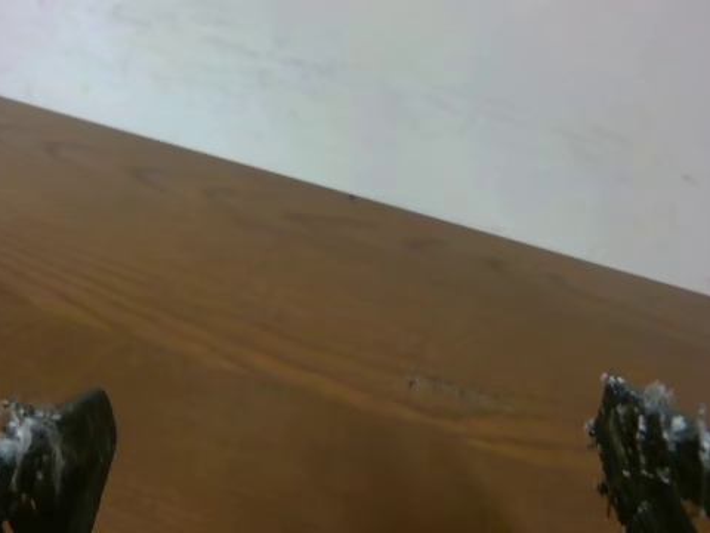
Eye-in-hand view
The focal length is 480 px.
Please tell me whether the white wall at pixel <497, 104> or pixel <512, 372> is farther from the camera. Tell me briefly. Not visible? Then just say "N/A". The white wall at pixel <497, 104>, by depth.
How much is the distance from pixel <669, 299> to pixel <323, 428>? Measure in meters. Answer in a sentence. It comes to 0.464 m.
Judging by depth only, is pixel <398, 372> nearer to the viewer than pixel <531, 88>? Yes.
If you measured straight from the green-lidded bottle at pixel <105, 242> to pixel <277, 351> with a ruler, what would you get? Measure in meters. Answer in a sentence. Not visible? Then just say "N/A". N/A
